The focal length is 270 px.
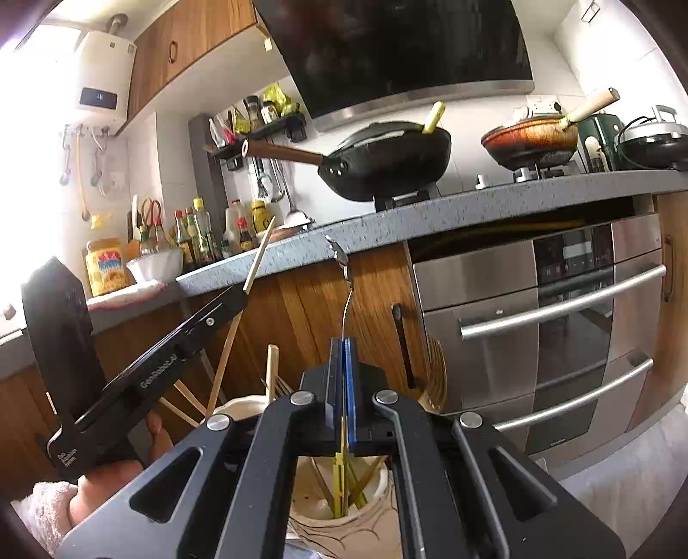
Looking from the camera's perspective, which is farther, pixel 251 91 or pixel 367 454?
pixel 251 91

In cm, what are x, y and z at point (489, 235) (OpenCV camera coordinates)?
(24.0, -7.5, 37.6)

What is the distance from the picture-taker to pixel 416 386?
0.42m

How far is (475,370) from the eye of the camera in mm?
389

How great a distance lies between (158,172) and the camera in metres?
0.79

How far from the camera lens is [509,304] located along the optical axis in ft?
1.16

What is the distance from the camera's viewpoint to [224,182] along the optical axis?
104.5 centimetres

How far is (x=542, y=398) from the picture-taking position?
1.198 ft

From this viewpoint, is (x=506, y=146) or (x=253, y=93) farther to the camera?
(x=253, y=93)

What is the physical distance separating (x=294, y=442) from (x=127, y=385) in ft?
0.27

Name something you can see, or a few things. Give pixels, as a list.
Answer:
- thin metal spoon (342, 262)
- cream holder (352, 534)

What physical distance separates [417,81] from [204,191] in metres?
0.95

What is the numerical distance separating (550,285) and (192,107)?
4.496 ft

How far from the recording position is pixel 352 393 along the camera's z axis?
83mm

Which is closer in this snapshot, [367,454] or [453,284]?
[367,454]

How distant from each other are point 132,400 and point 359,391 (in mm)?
101

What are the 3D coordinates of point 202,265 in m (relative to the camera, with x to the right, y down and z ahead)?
(-0.452, -0.055, 0.779)

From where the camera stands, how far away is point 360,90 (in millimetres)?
748
